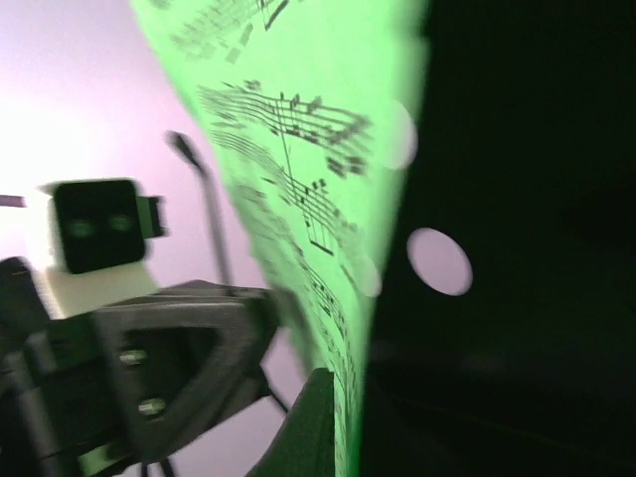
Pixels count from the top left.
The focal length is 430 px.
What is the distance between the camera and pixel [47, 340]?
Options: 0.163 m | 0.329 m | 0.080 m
0.163 m

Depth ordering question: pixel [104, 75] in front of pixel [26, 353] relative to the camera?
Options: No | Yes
No

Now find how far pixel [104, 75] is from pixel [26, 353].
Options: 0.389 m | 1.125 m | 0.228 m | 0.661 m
0.389 m

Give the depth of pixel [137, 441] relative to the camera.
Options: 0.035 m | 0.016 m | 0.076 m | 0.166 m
0.166 m

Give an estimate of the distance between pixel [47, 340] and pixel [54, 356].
0.007 m

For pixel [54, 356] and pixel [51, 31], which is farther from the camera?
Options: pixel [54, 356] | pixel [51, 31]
pixel [51, 31]

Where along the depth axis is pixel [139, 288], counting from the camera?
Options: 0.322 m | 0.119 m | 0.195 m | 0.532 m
0.195 m

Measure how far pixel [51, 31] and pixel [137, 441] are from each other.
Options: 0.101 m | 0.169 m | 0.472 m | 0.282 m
0.472 m

